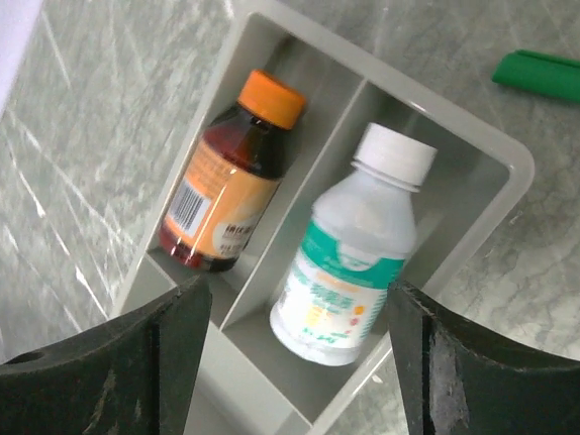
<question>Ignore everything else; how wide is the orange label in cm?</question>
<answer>approx. 4.2 centimeters</answer>
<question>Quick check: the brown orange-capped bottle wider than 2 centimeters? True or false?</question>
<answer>true</answer>
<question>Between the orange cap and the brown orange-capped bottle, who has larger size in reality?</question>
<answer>the brown orange-capped bottle</answer>
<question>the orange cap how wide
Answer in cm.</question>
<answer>approx. 1.8 centimeters</answer>
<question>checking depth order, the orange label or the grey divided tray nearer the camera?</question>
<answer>the orange label</answer>
